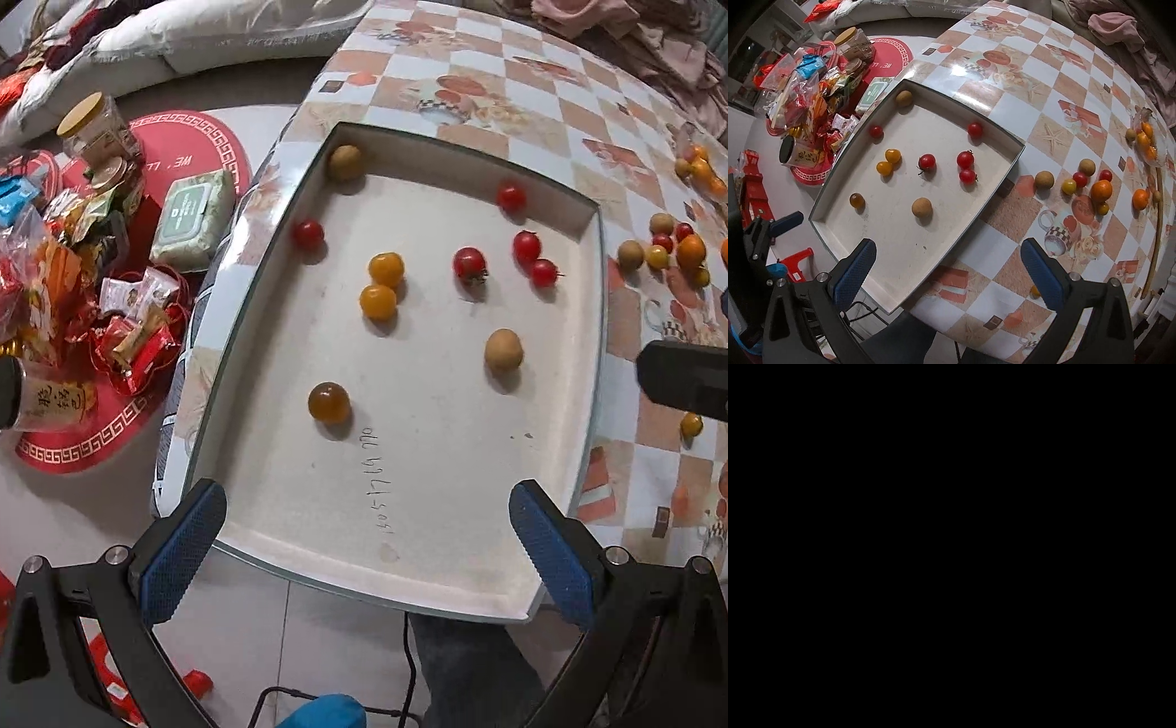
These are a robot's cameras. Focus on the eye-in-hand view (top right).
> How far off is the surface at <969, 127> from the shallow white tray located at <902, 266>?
roughly 0.213 metres
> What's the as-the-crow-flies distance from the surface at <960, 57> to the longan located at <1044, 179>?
roughly 0.262 metres
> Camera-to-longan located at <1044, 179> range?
roughly 0.192 metres
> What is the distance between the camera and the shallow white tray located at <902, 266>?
roughly 0.223 metres
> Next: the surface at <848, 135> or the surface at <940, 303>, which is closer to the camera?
the surface at <940, 303>
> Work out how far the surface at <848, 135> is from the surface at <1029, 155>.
roughly 0.475 metres
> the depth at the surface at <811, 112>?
roughly 0.414 metres
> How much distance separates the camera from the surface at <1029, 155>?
roughly 0.219 metres
